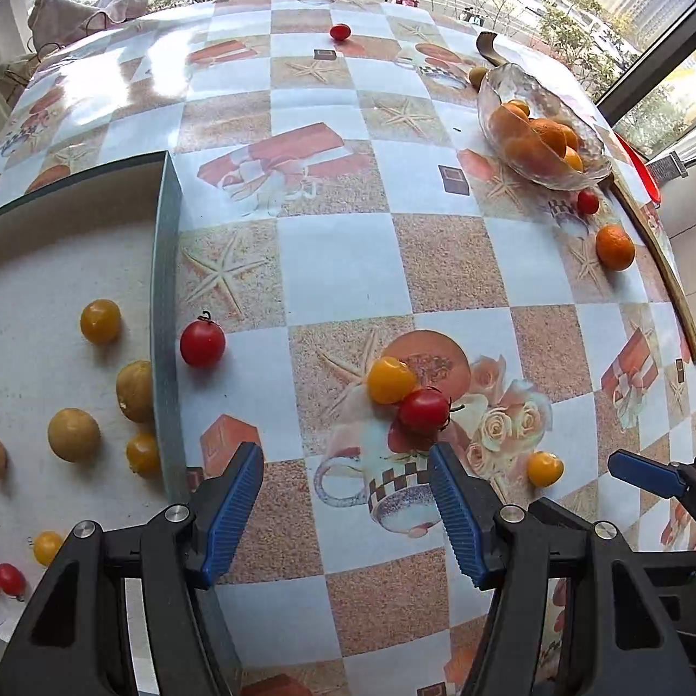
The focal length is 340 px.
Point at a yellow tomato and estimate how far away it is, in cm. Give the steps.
Pixel: (390, 380)
Edge pixels: (370, 399), (406, 364)
Span in the image = √((406 - 370)² + (399 - 364)²) = 50 px
Actual span ≈ 2.3 cm
Depth = focal length × actual span / span in the image = 340 × 2.3 / 50 = 15.6 cm
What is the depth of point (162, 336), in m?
0.128
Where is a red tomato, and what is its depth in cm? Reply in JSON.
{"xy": [201, 343], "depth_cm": 13.8}
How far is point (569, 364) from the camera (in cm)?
18.9
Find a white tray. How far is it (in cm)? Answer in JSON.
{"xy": [162, 273], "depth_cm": 13.0}
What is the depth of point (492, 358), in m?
0.178
